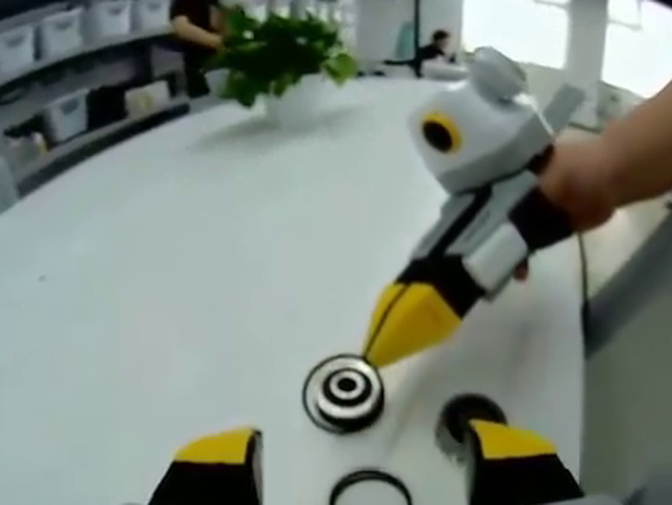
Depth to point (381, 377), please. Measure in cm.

22 cm

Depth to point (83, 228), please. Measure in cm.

45 cm

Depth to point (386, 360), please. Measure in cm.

16 cm

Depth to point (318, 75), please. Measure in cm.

74 cm

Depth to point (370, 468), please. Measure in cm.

17 cm

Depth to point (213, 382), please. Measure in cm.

22 cm

